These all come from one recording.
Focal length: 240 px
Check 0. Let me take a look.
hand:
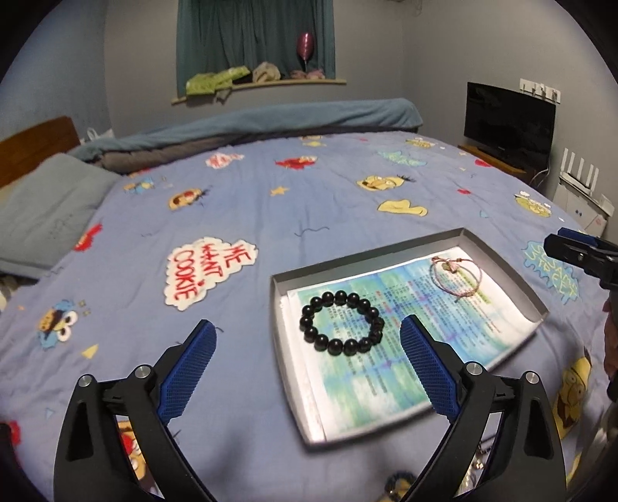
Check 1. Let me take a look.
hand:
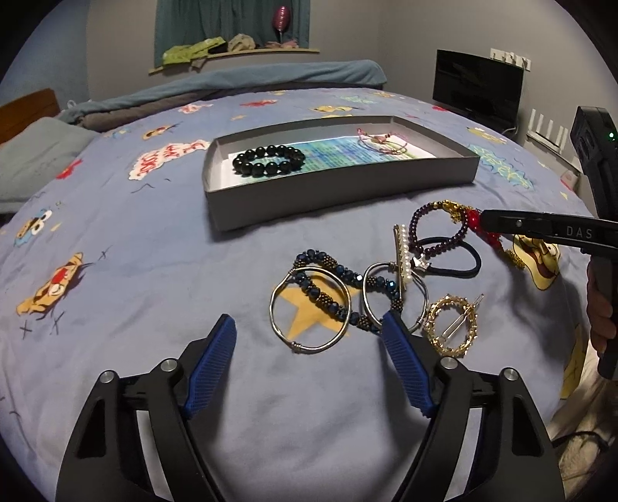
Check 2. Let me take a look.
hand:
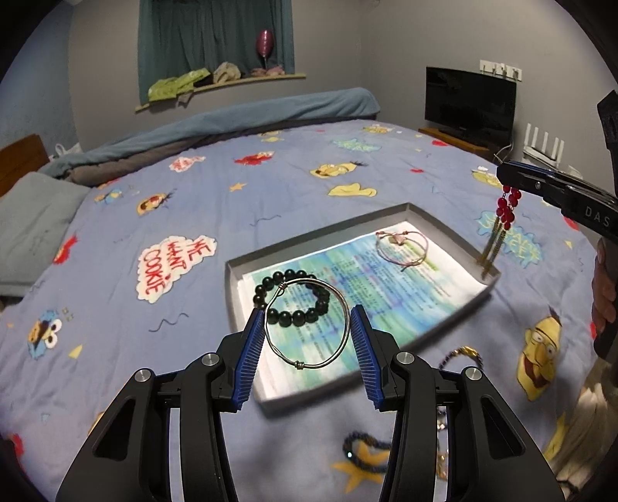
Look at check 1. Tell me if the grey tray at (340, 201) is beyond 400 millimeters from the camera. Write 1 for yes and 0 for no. 0
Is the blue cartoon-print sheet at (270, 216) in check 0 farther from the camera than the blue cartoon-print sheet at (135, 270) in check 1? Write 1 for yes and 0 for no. 1
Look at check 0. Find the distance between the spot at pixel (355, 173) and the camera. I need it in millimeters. 598
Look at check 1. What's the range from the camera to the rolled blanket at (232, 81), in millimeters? 875
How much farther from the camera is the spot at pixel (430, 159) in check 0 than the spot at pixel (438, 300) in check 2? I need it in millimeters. 431
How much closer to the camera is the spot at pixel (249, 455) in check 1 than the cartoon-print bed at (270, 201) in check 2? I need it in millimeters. 388
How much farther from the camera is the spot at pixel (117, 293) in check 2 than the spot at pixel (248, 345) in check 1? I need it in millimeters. 171
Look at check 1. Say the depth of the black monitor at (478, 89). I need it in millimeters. 951
